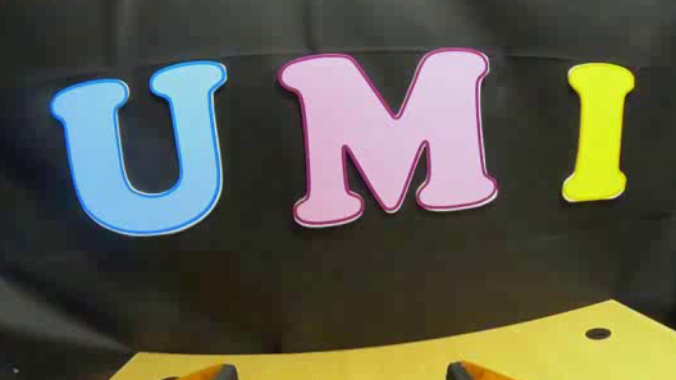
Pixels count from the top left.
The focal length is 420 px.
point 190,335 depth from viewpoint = 0.666 meters.
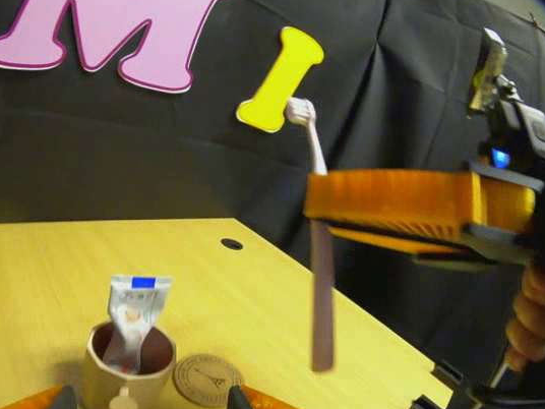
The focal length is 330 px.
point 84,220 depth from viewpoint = 0.551 meters.
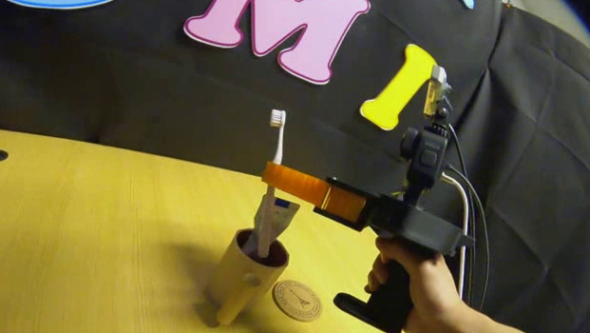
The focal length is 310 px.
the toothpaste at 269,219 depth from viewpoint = 0.310 meters.
